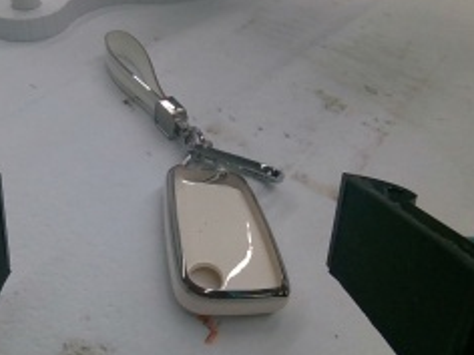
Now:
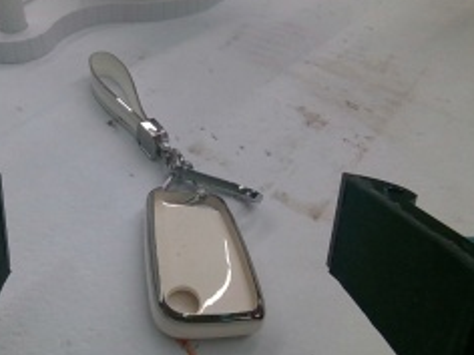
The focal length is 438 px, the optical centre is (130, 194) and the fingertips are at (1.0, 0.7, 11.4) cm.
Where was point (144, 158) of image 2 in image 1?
[161, 137]
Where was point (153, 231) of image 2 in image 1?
[174, 208]
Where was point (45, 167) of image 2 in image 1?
[60, 144]
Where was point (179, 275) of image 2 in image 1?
[201, 252]
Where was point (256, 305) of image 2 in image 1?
[280, 283]
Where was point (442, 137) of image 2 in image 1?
[463, 123]
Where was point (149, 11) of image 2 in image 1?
out of view
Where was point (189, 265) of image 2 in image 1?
[211, 242]
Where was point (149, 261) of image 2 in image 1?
[170, 238]
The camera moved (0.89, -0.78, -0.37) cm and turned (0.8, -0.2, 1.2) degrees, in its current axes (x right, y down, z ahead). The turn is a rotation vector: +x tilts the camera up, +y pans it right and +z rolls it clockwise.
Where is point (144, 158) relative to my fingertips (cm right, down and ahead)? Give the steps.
In image 1: (161, 137)
Lens distortion: small
Without the rotation = (161, 137) rotated by (-0.8, 0.2, -1.2) degrees = (161, 143)
Parallax in x = 161 - 144 = 17 px
Pixels from centre = 161 - 130 = 31 px
Depth = (focal length · move right - pixels from centre · move ahead) / parallax = (438 · 0.89 - 31 · (-0.37)) / 17 = (389.82 - (-11.47)) / 17 = 401.29 / 17 = 23.6 cm
Right of the camera = (x - centre x) · depth / focal length = (144 - 130) · 23.6 / 438 = 0.8 cm
Down from the camera = (y - centre y) · depth / focal length = (158 - 194) · 23.6 / 438 = -1.9 cm
Offset = (right, down, depth) - fingertips = (0.8, -1.9, 23.6) - (1.0, 0.7, 11.4) = (-0.2, -2.6, 12.2) cm
Would the fingertips close on that exact spot? no
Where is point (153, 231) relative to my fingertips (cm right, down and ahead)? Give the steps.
In image 1: (174, 208)
Lens distortion: small
Without the rotation = (174, 208) rotated by (-0.8, 0.2, -1.2) degrees = (176, 213)
Parallax in x = 176 - 153 = 23 px
Pixels from centre = 176 - 130 = 46 px
Depth = (focal length · move right - pixels from centre · move ahead) / parallax = (438 · 0.89 - 46 · (-0.37)) / 23 = (389.82 - (-17.02)) / 23 = 406.84 / 23 = 17.7 cm
Right of the camera = (x - centre x) · depth / focal length = (153 - 130) · 17.7 / 438 = 0.9 cm
Down from the camera = (y - centre y) · depth / focal length = (231 - 194) · 17.7 / 438 = 1.5 cm
Offset = (right, down, depth) - fingertips = (0.9, 1.5, 17.7) - (1.0, 0.7, 11.4) = (-0.1, 0.8, 6.3) cm
Would the fingertips close on that exact spot? no
